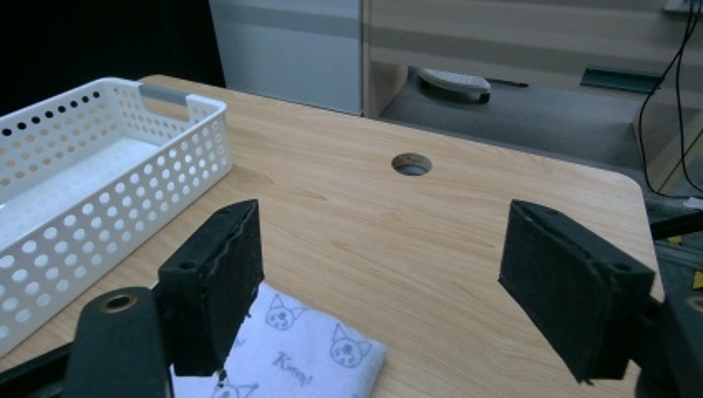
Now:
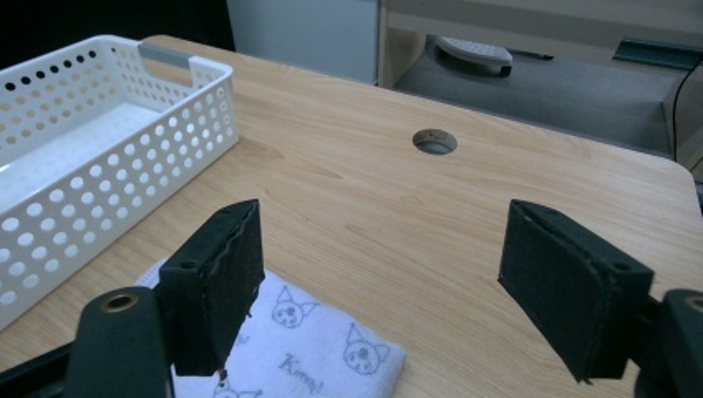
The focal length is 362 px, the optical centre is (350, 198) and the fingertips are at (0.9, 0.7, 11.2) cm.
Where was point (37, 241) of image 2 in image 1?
[51, 262]
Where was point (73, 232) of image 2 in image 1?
[83, 255]
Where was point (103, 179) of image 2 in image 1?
[110, 206]
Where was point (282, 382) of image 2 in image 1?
[276, 376]
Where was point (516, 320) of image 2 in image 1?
[486, 319]
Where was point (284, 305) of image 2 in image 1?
[276, 311]
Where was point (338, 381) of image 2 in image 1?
[326, 373]
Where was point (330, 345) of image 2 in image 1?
[318, 343]
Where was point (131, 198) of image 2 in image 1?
[135, 222]
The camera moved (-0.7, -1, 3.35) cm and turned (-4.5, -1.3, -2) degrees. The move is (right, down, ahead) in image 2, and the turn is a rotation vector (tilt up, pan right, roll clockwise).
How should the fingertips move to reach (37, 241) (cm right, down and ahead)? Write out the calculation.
Same point in image 1: (51, 262)
Lens distortion: small
Corrected for the turn = (51, 262) rotated by (4.5, 1.3, 2) degrees = (66, 222)
Shift in x = 66 - 37 = 29 px
Pixels from centre = 66 - 350 = -284 px
Depth = (focal length · move right - pixels from centre · move ahead) / shift = (362 · (-0.7) - (-284) · 3.35) / 29 = (-253.4 - (-951.4)) / 29 = 698 / 29 = 24.1 cm
Right of the camera ≈ -21.1 cm
Down from the camera ≈ 2.9 cm
Offset = (right, down, depth) - fingertips = (-21.1, 2.9, 24.1) - (0.9, 0.7, 11.2) = (-22.0, 2.2, 12.9) cm
Would the fingertips close on that exact spot? no
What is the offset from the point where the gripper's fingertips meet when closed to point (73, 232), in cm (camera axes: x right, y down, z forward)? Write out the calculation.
Same point in image 1: (83, 255)
Lens distortion: small
Corrected for the turn = (83, 255) rotated by (4.5, 1.3, 2) degrees = (96, 217)
Shift in x = 96 - 73 = 23 px
Pixels from centre = 96 - 350 = -254 px
Depth = (focal length · move right - pixels from centre · move ahead) / shift = (362 · (-0.7) - (-254) · 3.35) / 23 = (-253.4 - (-850.9)) / 23 = 597.5 / 23 = 26.0 cm
Right of the camera ≈ -20.1 cm
Down from the camera ≈ 2.5 cm
Offset = (right, down, depth) - fingertips = (-20.1, 2.5, 26.0) - (0.9, 0.7, 11.2) = (-21.0, 1.8, 14.8) cm
Would the fingertips close on that exact spot? no
